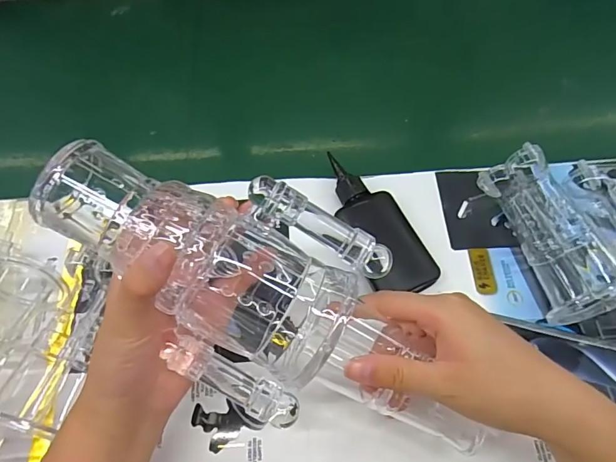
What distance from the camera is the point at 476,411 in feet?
0.758

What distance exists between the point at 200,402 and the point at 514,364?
22.2cm

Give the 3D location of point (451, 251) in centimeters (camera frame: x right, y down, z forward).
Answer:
(12.3, 1.7, 37.2)

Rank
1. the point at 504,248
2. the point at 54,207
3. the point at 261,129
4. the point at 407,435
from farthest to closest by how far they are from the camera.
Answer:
the point at 261,129 → the point at 504,248 → the point at 407,435 → the point at 54,207

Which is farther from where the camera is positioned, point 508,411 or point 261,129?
point 261,129

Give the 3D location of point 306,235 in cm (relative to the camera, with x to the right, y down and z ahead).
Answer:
(-0.1, 0.3, 26.7)

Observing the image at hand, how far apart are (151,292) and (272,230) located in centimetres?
7.9

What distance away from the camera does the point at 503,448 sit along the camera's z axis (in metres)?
0.304

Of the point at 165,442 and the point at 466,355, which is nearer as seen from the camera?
the point at 466,355

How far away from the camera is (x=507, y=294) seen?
35.5cm

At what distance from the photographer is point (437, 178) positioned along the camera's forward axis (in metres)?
0.400

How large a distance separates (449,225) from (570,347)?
13.3 centimetres

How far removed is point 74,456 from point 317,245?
0.593ft

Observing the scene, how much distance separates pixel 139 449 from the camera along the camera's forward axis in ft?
0.853

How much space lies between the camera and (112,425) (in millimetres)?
246

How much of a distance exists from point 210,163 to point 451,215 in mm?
581

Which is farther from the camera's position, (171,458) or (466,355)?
(171,458)

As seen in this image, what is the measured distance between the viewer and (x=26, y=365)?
307 millimetres

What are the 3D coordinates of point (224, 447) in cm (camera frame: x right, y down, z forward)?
(-6.0, 15.6, 31.1)

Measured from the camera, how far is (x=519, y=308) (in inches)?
13.77

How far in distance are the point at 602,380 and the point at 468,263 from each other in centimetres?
12.8

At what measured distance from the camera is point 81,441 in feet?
0.795

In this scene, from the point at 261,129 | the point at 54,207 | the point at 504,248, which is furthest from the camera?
the point at 261,129
